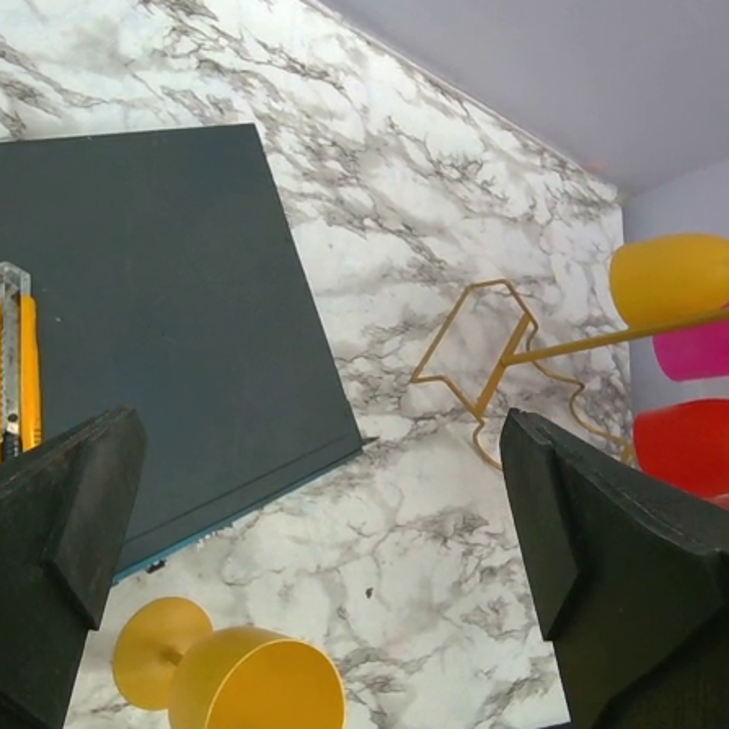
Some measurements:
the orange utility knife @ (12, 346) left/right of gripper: Left.
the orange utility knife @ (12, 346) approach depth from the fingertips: 160mm.
